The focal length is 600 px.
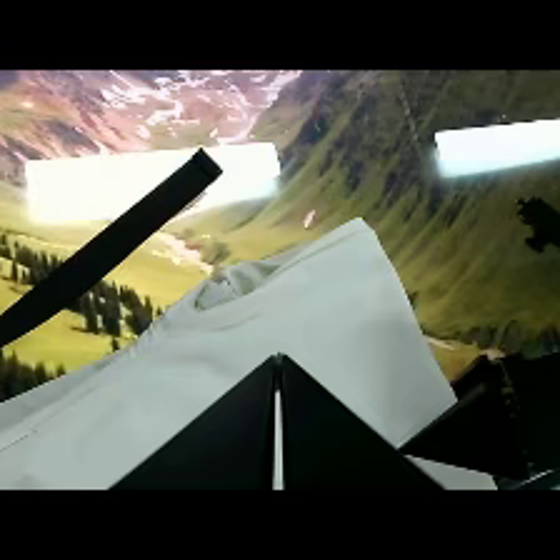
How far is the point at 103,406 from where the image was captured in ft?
1.275

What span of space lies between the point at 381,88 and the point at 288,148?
0.124 m

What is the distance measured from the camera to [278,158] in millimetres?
491

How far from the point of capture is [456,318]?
52.4cm

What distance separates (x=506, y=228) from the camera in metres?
0.568

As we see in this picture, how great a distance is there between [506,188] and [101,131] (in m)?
0.379

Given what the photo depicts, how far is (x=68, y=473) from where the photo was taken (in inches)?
14.57

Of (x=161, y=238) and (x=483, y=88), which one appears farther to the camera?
(x=483, y=88)

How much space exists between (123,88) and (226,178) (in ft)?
0.337

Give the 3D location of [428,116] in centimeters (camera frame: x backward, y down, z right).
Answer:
(-56.4, -16.3, 15.7)

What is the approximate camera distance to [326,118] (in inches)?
20.49

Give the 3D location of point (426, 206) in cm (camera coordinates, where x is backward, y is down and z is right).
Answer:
(-53.6, -7.4, 14.7)

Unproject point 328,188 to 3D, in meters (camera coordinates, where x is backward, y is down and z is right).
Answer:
(-0.501, -0.084, 0.056)

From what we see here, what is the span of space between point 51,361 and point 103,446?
65 mm

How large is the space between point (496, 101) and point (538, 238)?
0.477ft

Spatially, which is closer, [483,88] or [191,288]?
[191,288]

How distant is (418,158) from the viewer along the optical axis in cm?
54.6

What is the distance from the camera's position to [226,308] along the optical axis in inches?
17.12

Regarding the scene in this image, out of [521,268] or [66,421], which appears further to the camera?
[521,268]

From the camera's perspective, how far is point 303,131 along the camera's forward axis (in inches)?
20.00

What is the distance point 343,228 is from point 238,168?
9.8 centimetres
